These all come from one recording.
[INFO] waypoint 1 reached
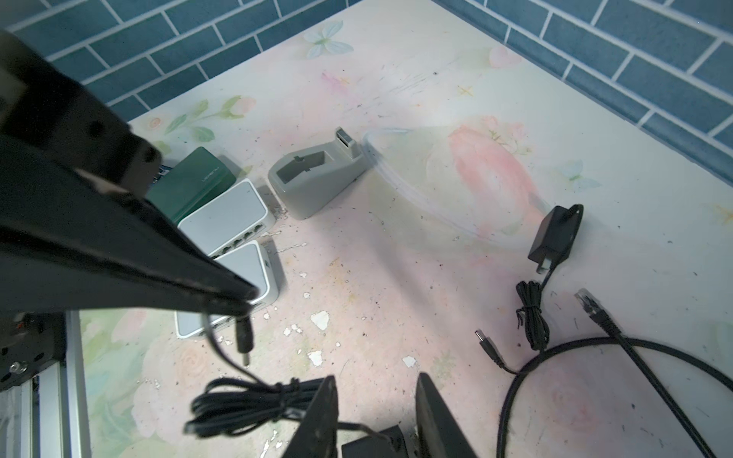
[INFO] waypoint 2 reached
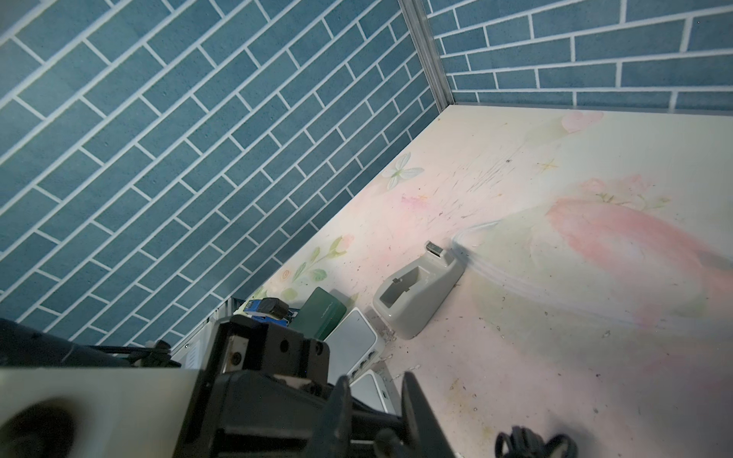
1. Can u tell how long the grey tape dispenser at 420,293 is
About 12.1cm
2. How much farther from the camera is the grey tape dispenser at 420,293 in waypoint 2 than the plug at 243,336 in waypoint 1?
18.5cm
